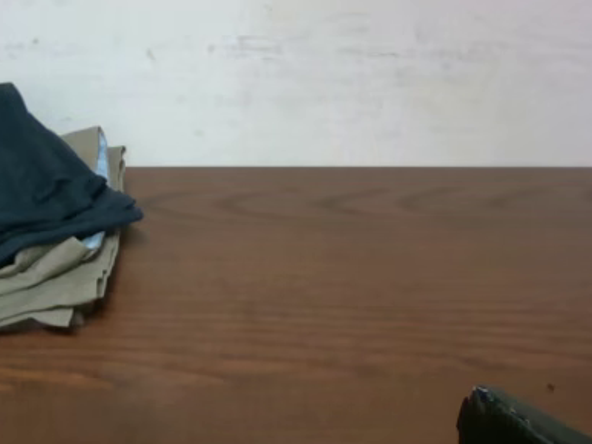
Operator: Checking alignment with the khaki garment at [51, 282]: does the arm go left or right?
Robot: Left.
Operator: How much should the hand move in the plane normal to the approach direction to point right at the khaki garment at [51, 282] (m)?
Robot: Left: 0.126 m, down: 0.113 m.
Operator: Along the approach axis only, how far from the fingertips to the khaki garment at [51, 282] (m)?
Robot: Approximately 0.235 m.
